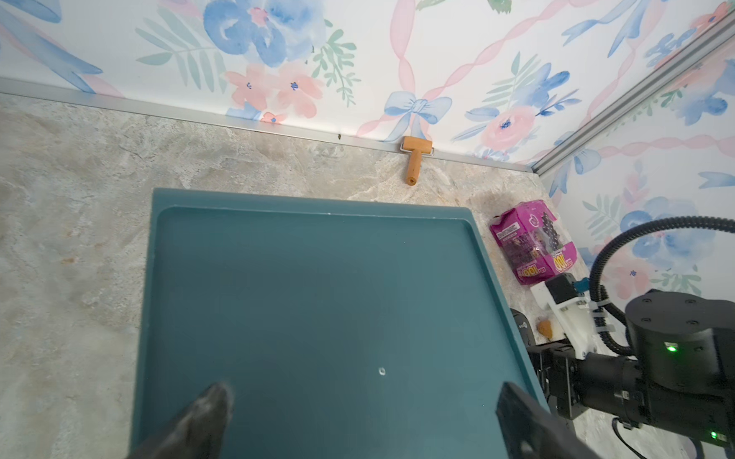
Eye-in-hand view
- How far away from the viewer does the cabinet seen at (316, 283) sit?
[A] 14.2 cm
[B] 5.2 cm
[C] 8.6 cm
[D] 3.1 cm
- A
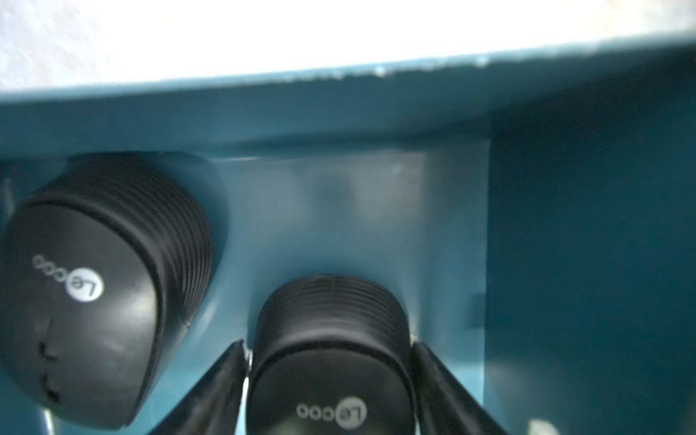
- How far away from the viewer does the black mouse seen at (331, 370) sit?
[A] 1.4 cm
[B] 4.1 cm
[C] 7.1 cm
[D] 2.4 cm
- C
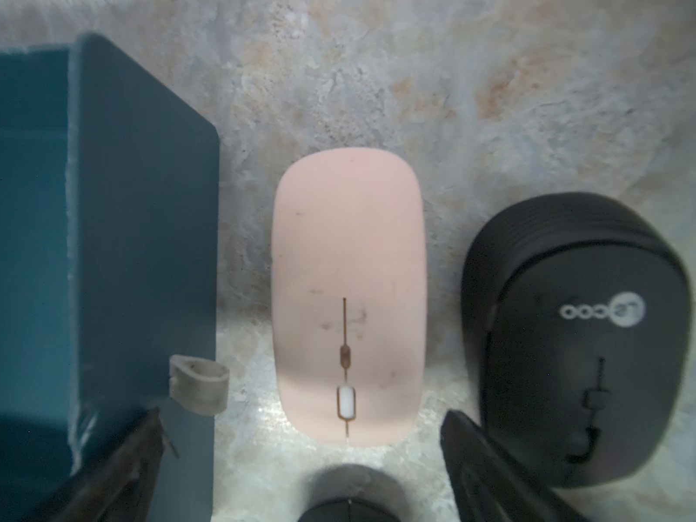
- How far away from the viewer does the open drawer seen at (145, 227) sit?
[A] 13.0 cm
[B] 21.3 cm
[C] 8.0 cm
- C
